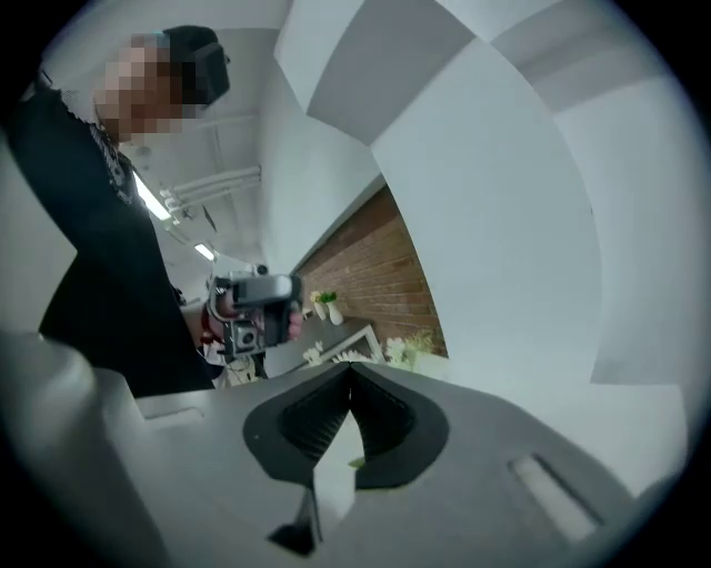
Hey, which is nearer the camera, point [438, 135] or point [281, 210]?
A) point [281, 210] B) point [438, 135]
B
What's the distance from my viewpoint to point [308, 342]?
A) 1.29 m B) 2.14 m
A
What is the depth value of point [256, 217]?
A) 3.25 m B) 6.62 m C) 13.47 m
A
